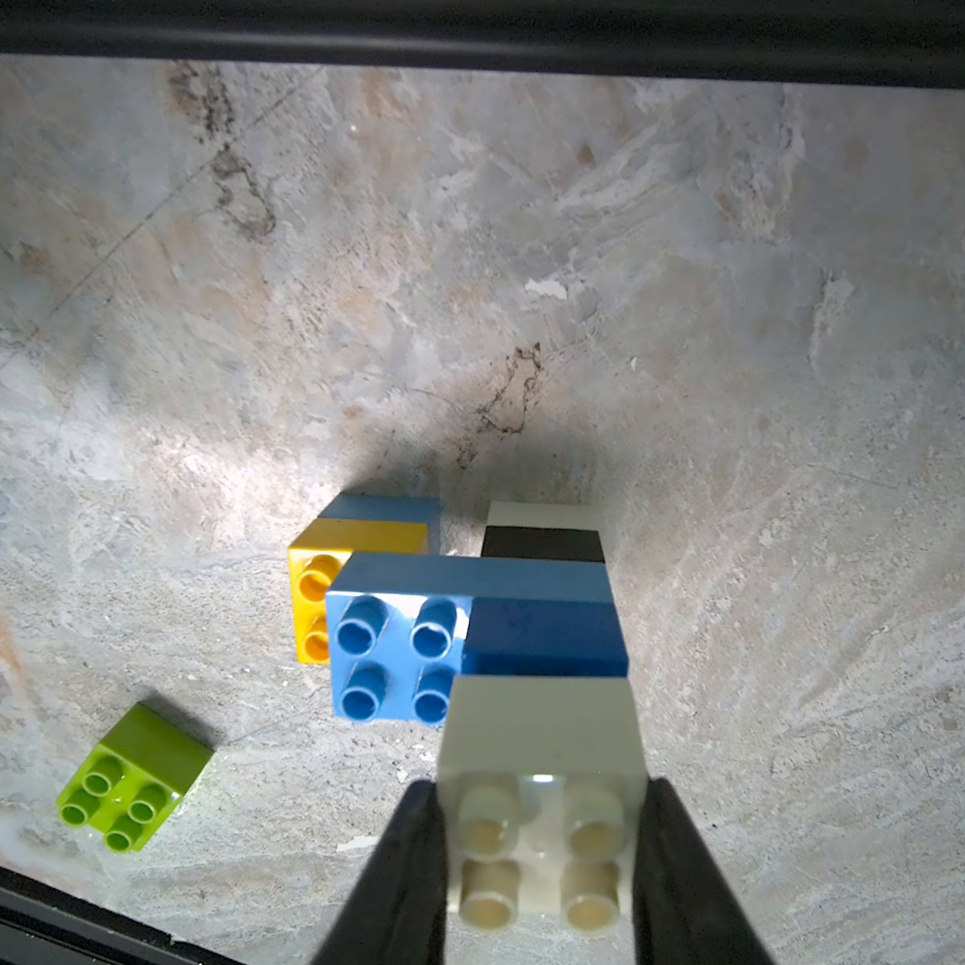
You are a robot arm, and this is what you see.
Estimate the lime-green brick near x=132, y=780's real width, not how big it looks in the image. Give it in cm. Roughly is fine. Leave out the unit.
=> 3
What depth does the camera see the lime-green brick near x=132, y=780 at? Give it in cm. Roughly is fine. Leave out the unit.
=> 19
